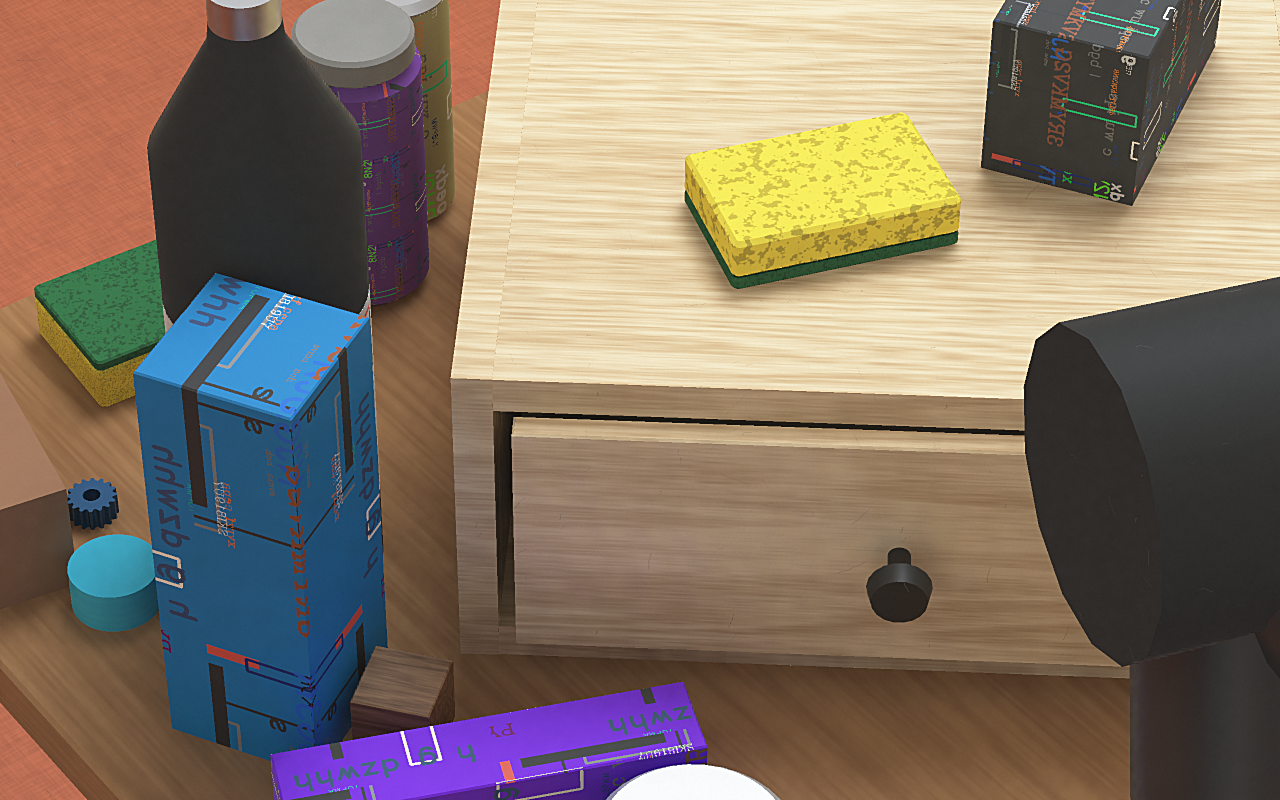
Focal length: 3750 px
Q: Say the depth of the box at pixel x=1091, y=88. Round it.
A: 5 ft
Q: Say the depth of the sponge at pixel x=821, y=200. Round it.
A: 5 ft
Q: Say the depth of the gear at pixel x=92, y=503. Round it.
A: 6 ft
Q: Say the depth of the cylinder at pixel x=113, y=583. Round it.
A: 5 ft
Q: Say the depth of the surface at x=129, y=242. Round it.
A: 10 ft
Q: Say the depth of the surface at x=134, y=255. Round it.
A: 6 ft
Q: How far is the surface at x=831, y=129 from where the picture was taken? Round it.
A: 5 ft
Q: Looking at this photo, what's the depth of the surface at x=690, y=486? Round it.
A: 5 ft
